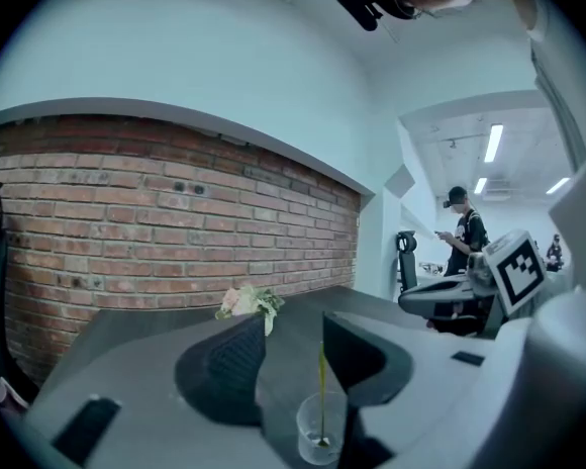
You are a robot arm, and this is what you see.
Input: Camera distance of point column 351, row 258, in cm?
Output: It's roughly 104.6 centimetres from the lens.
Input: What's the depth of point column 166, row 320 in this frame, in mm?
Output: Around 358 millimetres.
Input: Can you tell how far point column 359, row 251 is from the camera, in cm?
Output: The camera is 107.9 centimetres from point column 359, row 251.
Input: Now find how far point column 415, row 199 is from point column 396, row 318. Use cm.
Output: It's about 208.1 centimetres.
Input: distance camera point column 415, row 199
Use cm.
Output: Maybe 180.4 centimetres.
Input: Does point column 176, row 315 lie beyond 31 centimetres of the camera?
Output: yes
